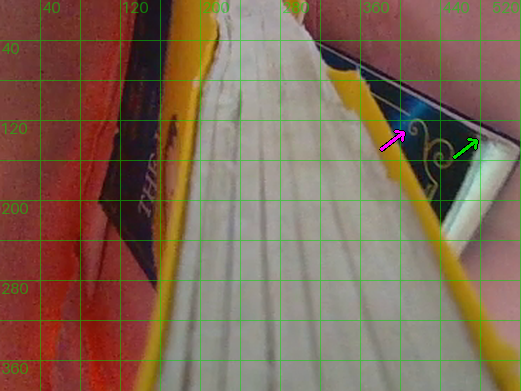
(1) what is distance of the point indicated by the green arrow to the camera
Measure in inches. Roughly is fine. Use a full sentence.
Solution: Looking through the camera, the point indicated by the green arrow is about 6 inches away.
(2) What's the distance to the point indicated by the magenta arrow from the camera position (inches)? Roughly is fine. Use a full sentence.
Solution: The depth of the point indicated by the magenta arrow is 7 inches.
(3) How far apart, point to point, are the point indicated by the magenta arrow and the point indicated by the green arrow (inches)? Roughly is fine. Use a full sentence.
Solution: The point indicated by the magenta arrow and the point indicated by the green arrow sit about 1 inch from each other.
